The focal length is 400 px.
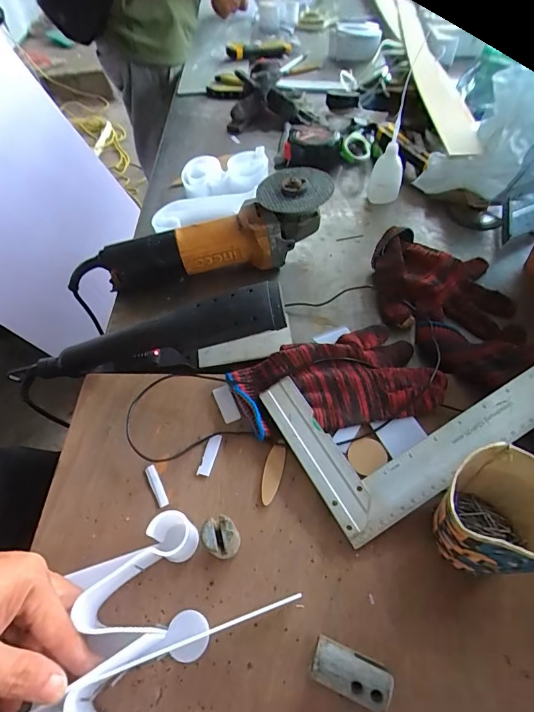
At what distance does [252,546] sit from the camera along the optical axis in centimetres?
32.0

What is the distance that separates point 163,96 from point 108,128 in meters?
1.317

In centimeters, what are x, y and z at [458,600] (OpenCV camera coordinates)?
(13.9, 17.8, 29.0)

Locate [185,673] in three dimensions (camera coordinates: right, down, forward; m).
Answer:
(-0.056, 0.220, 0.278)

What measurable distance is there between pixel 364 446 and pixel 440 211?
1.307 ft

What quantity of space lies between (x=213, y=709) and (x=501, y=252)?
1.884ft

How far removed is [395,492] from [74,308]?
50.33 inches

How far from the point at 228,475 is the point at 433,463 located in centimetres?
17.2

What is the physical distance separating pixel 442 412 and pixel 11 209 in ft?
4.515

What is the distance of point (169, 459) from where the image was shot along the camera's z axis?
359 mm

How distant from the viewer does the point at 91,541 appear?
1.073 feet

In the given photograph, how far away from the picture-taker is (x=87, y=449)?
373mm

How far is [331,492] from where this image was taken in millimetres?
325

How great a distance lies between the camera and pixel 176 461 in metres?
0.358

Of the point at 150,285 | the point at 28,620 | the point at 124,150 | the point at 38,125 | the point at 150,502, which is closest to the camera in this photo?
the point at 28,620

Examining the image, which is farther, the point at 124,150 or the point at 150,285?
the point at 124,150

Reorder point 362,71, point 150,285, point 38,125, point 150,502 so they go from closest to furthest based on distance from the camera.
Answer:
point 150,502 < point 150,285 < point 362,71 < point 38,125

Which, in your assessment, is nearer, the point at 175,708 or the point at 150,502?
the point at 175,708

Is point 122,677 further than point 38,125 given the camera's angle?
No

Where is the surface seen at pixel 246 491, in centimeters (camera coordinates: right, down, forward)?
(-1.7, 11.6, 34.2)

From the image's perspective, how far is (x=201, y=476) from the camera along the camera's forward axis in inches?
13.85

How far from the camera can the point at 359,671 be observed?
0.255 metres

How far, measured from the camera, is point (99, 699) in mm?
272
